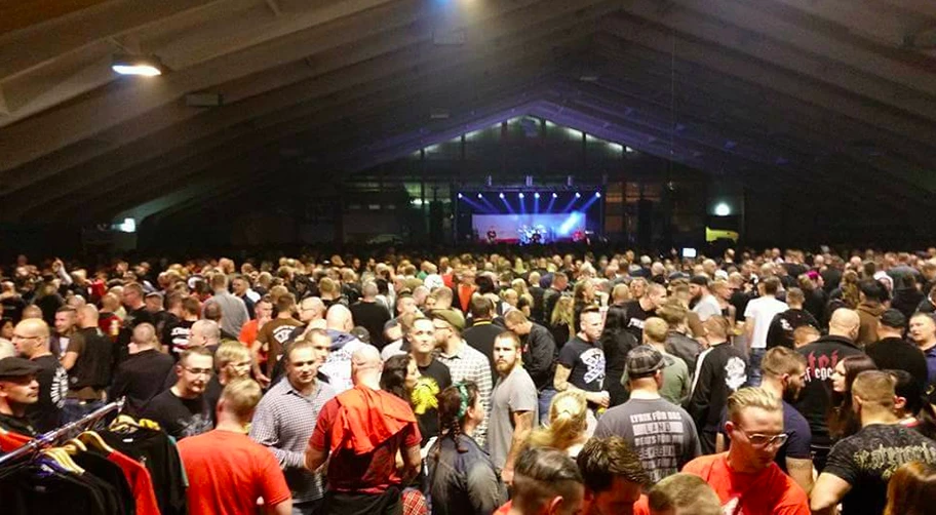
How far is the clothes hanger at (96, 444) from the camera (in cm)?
370.9
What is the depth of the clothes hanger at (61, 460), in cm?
348.8
